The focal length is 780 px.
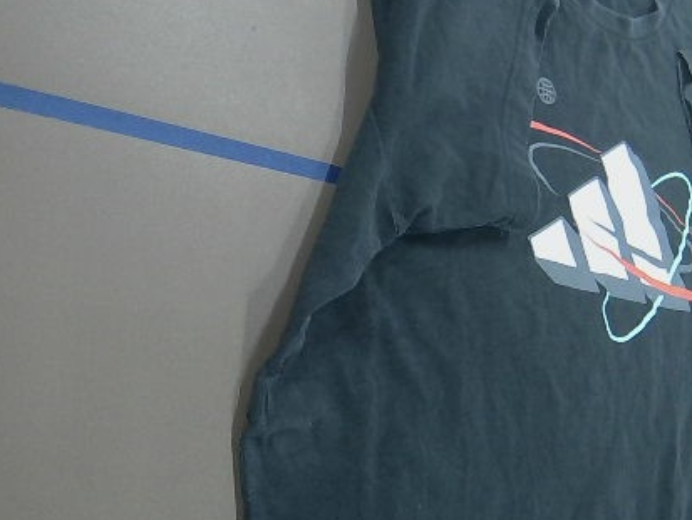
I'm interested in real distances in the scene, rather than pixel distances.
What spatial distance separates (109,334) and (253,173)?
10.6cm

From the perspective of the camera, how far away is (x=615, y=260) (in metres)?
0.520

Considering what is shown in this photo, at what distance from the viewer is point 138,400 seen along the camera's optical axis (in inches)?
12.24

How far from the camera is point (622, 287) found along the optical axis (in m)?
0.518

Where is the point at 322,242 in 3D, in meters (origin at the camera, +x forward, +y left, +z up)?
(0.371, 0.011, 0.008)

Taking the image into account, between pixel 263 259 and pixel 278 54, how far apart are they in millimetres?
106

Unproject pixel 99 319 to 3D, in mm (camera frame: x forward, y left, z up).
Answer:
(309, 99, -24)

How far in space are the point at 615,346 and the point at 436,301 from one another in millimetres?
153

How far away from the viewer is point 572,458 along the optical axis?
0.453 m

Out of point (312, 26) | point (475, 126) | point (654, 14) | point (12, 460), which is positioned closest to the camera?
point (12, 460)

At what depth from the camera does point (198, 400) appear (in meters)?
0.326

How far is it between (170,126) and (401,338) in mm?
153

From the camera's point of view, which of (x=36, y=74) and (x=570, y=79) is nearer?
(x=36, y=74)

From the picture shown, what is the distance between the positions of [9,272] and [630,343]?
0.384 meters

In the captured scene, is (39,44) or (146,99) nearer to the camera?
(39,44)

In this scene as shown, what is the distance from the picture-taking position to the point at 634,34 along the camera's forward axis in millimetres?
587

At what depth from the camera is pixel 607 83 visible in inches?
21.98

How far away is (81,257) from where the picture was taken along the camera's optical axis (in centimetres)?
31.0

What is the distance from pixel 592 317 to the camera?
493mm

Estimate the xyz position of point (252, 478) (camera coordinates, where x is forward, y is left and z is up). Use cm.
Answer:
(33.0, 4.1, -9.5)

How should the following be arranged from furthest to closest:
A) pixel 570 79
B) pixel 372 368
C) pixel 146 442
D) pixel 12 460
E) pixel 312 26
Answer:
pixel 570 79, pixel 312 26, pixel 372 368, pixel 146 442, pixel 12 460

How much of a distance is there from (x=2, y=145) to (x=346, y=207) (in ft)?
0.512

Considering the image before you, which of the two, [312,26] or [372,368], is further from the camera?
[312,26]
